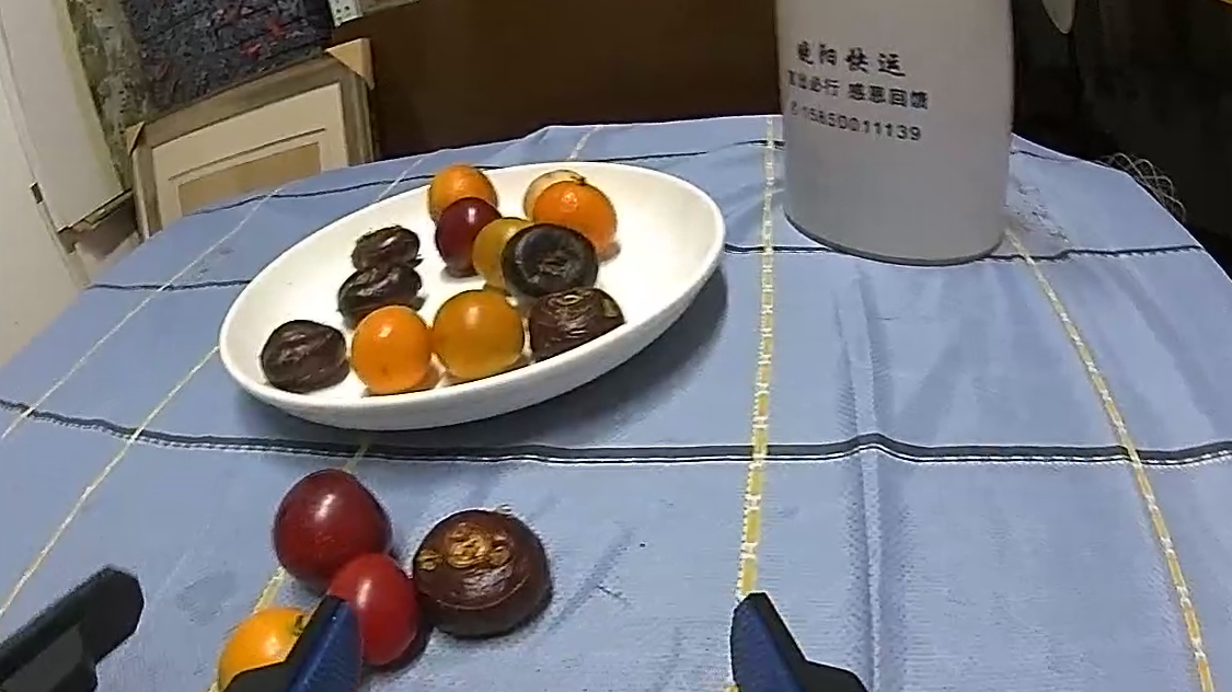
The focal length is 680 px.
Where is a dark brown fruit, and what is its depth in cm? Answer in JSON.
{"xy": [480, 568], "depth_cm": 18.9}
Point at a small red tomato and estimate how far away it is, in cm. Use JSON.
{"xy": [377, 588], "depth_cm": 18.2}
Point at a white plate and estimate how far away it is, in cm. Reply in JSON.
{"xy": [668, 228], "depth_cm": 34.3}
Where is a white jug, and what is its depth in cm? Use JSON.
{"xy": [894, 20], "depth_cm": 24.4}
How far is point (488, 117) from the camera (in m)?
1.096
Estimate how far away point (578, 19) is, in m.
0.970
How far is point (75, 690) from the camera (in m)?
0.100
